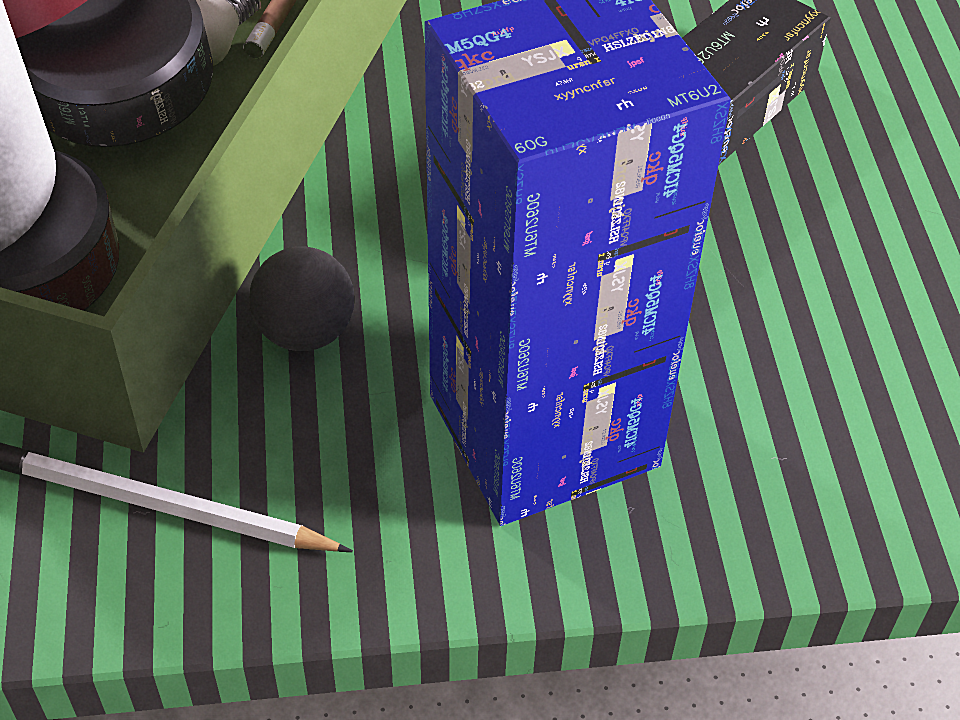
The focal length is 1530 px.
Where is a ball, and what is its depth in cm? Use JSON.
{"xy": [301, 298], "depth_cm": 60.5}
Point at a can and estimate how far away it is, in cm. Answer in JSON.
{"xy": [119, 69], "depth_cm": 65.7}
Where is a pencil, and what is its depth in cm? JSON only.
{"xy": [164, 500], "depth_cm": 57.8}
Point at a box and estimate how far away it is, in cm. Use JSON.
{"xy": [563, 238], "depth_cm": 46.9}
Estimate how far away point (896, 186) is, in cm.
70.3
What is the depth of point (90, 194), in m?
0.64
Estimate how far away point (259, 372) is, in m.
0.63
